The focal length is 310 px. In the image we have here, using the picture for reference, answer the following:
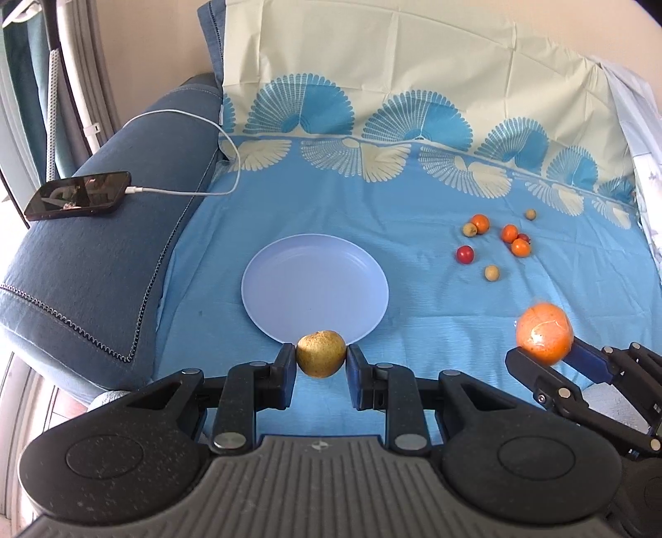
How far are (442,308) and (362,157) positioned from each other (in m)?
0.384

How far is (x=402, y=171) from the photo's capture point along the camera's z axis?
658 mm

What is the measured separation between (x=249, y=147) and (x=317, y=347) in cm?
66.4

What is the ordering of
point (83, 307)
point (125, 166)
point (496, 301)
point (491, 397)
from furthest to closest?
point (496, 301)
point (125, 166)
point (83, 307)
point (491, 397)

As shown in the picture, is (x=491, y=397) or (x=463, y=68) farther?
(x=463, y=68)

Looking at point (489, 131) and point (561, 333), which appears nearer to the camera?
point (561, 333)

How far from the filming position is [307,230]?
508 millimetres

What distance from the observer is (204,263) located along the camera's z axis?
1.492 ft

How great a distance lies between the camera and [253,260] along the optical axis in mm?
431

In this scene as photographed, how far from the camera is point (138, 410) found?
64 mm

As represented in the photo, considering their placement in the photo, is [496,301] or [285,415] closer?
[285,415]

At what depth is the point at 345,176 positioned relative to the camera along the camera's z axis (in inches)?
24.16

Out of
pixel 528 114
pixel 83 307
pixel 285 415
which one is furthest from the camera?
pixel 528 114

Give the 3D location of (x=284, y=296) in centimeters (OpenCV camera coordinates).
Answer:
(-5.2, 2.7, 41.8)

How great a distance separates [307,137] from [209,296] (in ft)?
1.588

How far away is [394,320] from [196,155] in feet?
1.498

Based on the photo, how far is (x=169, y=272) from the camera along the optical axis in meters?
0.431

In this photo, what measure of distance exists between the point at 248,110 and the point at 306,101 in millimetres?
137

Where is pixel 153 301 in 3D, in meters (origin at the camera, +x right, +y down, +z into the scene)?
(-0.234, 0.034, 0.380)

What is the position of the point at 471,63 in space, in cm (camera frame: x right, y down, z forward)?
(36.8, -52.5, 55.8)

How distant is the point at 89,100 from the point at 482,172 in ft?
3.821

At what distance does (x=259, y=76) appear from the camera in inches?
23.12

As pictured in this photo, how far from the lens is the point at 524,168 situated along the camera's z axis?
0.702 metres
